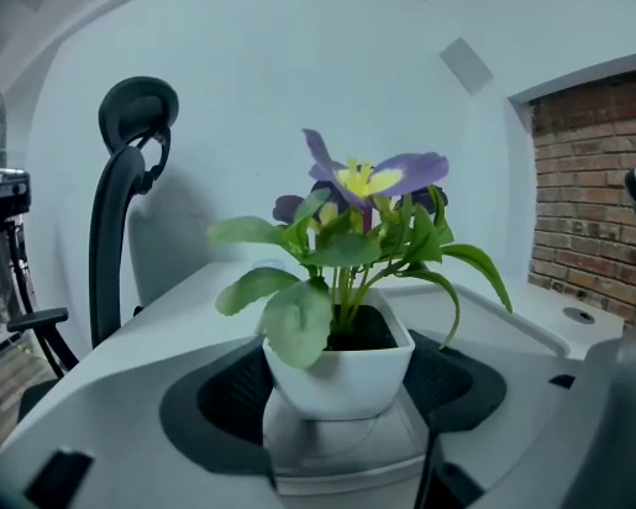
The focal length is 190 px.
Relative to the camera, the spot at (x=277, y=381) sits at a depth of 0.075 m.
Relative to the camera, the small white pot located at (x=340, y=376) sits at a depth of 0.067 m.
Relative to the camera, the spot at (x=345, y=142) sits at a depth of 0.496 m.
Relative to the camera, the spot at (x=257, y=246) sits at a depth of 0.535 m.
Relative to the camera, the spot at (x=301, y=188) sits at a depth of 0.513 m.
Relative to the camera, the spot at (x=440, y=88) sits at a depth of 0.472 m.
